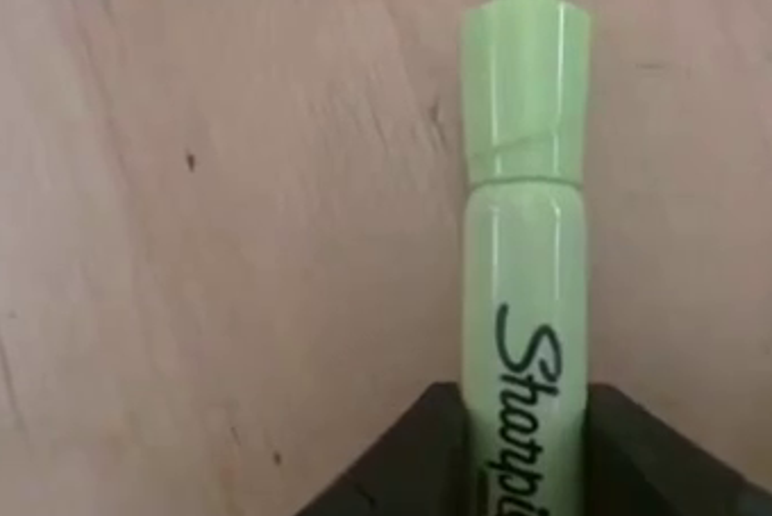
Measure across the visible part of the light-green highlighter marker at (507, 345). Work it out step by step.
Real span ≈ 1.6 cm
Opposite edges: (462, 345), (587, 346)
Span in pixels = √((587 − 462)² + (346 − 345)²) = 125 px
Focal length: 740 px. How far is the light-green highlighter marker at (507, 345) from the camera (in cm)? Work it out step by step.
Depth = focal length × real span / span in pixels = 740 × 1.6 / 125 = 9.5 cm
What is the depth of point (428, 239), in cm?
9.6
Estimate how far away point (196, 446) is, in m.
0.098
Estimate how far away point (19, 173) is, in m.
0.099
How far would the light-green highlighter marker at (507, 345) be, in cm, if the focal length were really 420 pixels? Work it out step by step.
Depth = focal length × real span / span in pixels = 420 × 1.6 / 125 = 5.4 cm
